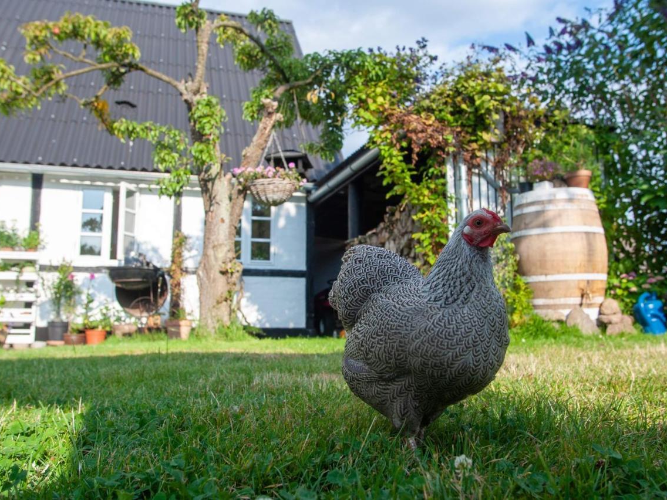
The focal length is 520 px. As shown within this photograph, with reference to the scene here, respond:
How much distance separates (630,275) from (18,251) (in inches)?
407

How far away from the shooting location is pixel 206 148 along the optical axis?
7.64 metres

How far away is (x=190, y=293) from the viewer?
35.8 ft

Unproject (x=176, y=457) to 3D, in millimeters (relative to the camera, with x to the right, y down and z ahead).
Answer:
(-542, 716, 1796)

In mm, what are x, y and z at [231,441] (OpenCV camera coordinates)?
(-396, 739, 2013)

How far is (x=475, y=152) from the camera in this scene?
7.05 meters

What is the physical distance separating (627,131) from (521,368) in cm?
567

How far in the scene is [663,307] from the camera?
698 centimetres

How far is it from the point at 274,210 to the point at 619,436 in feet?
33.2

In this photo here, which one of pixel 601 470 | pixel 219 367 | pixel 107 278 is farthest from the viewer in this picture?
pixel 107 278

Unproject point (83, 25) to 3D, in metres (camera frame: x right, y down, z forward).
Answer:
(-3.74, -3.36, 7.77)

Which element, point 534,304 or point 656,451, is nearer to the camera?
point 656,451

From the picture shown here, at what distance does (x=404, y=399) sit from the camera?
6.41 ft

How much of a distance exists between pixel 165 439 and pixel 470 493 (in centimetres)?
122

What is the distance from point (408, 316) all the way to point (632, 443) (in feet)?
3.07

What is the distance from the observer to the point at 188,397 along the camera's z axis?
115 inches

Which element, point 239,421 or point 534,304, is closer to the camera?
point 239,421

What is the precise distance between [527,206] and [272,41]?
5.20m

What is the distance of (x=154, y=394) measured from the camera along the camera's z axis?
10.1ft

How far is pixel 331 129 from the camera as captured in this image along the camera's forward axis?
30.8 ft

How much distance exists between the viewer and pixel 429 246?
22.6 feet

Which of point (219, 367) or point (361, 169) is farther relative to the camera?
point (361, 169)

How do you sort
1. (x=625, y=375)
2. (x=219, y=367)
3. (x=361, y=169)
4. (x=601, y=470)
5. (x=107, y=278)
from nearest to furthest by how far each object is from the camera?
(x=601, y=470), (x=625, y=375), (x=219, y=367), (x=361, y=169), (x=107, y=278)
